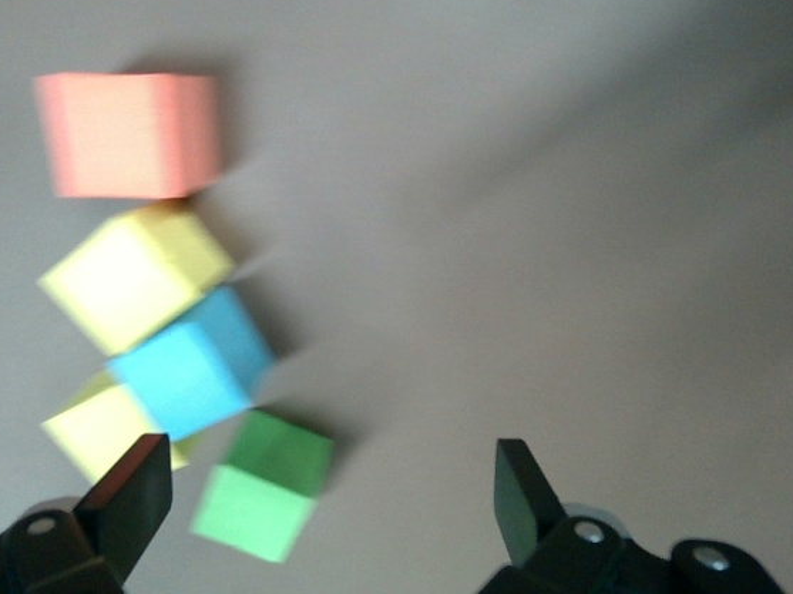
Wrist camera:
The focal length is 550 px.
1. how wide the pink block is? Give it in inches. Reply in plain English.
I'd put it at 2.4 inches.
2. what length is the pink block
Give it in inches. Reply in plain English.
It comes to about 4.3 inches.
